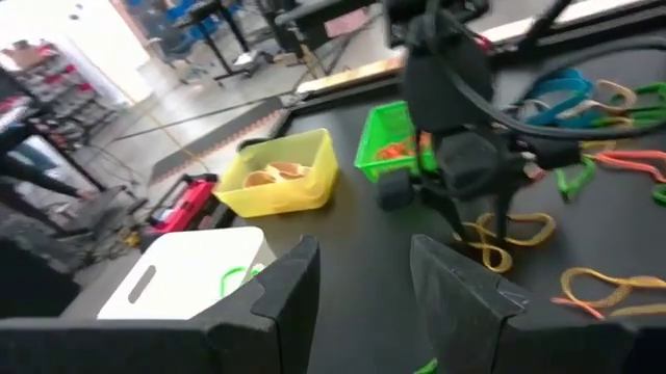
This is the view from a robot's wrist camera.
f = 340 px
Prompt: Exceeds 30 cm in width: the yellow basket seen at (302, 193)?
Response: no

Prompt: How far is the green basket seen at (389, 129) located from the yellow basket seen at (302, 193)? Answer in a sentence.
Response: I get 18.5 cm.

